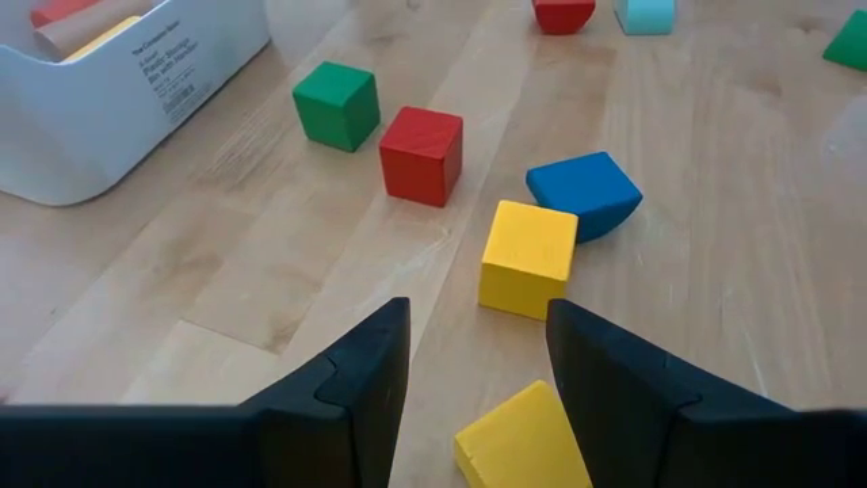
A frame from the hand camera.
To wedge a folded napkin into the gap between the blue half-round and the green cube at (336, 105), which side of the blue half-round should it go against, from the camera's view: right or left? Left
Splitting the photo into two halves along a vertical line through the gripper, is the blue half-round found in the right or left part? Right
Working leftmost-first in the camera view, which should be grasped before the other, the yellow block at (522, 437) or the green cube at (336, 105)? The green cube
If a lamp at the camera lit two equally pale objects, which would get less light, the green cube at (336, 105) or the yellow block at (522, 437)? The green cube
